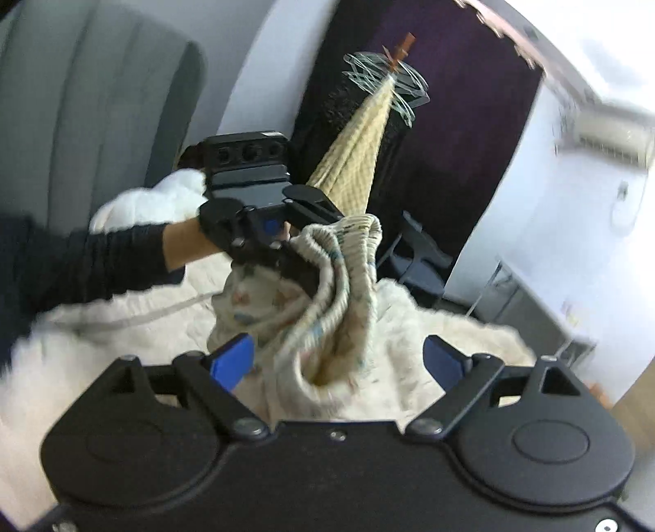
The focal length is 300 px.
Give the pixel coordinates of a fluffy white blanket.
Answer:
[450, 340]

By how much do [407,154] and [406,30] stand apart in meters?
0.956

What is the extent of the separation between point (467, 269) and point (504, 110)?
4.835ft

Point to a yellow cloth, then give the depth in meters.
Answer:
(360,138), 1.429 meters

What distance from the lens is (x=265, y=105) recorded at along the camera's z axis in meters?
1.963

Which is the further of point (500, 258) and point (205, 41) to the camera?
point (500, 258)

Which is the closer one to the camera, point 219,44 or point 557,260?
point 219,44

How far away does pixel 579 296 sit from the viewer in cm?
177.3

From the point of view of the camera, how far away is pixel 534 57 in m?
1.695

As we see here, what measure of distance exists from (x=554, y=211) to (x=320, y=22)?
2.486 meters

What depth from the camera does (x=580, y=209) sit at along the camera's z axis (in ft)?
6.330

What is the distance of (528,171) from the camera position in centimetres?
227.9

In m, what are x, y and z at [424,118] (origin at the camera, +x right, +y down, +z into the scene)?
(0.627, -1.092, 1.960)

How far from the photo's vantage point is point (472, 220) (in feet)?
7.783

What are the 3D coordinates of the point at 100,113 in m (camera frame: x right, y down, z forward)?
(-0.610, -0.396, 0.520)

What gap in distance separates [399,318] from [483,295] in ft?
6.106

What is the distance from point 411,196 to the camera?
222.5 cm

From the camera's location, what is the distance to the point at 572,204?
6.643 feet

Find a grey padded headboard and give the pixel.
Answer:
[82, 102]

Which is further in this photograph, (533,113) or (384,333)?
(533,113)
